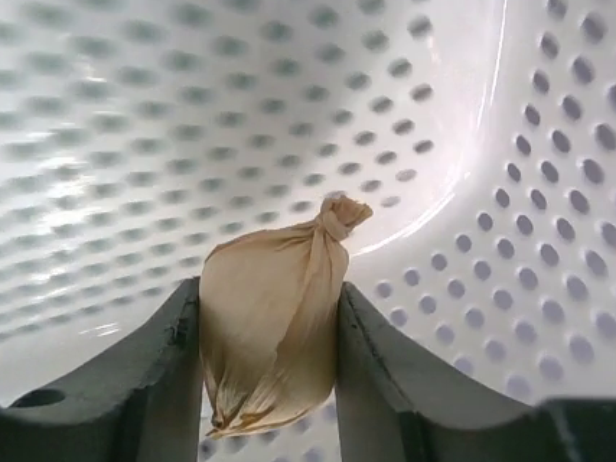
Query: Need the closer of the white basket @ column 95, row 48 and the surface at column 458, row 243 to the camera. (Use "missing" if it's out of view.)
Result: The white basket @ column 95, row 48.
